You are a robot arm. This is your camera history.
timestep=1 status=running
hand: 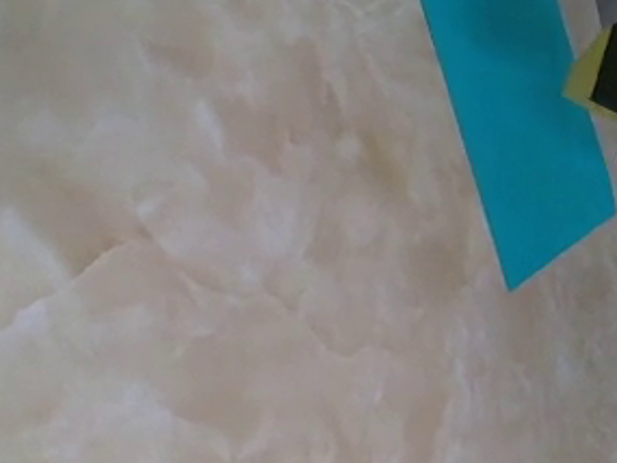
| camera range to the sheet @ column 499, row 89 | 47.9 cm |
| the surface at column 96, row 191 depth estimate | 24.1 cm |
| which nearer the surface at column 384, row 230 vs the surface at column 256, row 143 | the surface at column 256, row 143 |
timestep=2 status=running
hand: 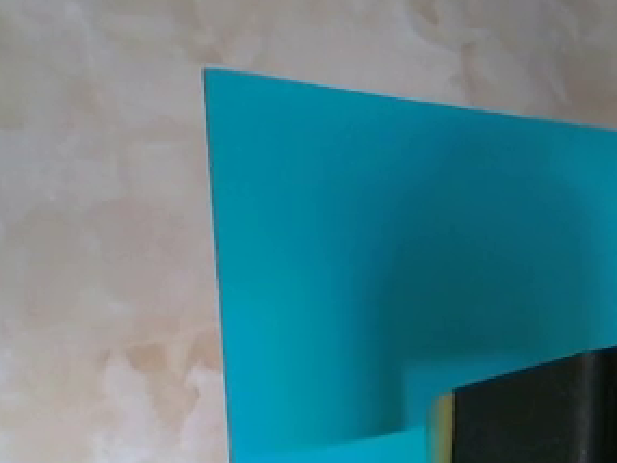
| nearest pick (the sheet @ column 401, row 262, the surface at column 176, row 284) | the surface at column 176, row 284 |
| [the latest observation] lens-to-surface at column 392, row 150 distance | 25.4 cm |
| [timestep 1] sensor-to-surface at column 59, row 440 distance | 21.2 cm |
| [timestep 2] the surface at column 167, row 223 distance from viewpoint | 20.1 cm |
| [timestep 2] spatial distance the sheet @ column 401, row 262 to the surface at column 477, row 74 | 7.4 cm |
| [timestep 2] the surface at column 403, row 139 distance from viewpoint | 25.8 cm |
